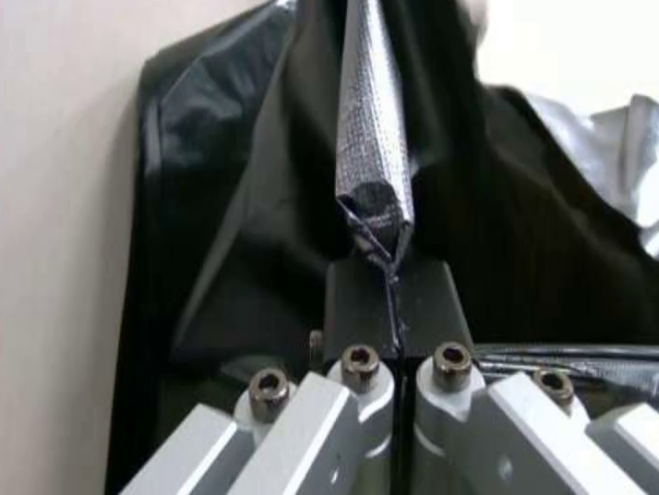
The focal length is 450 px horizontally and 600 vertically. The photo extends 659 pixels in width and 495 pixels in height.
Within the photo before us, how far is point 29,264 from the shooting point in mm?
291

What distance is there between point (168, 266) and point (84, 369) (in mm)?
96

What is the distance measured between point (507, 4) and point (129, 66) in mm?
366

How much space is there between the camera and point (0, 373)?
11.43 inches

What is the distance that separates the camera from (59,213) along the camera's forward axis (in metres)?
0.296

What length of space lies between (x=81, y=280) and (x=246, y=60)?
15.7 cm

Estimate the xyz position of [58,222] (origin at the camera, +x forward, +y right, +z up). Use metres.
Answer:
(0.296, -0.177, 0.013)

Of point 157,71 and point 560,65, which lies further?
point 560,65

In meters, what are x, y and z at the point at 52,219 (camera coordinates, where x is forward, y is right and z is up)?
(0.294, -0.180, 0.014)

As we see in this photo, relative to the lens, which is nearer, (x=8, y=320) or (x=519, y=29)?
(x=8, y=320)

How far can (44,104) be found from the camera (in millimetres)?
285

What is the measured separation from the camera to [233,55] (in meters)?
0.294

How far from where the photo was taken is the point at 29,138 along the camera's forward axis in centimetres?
28.3

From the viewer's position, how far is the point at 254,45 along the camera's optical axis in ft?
0.987

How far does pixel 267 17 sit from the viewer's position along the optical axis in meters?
0.308

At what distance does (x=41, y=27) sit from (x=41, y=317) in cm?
13.8
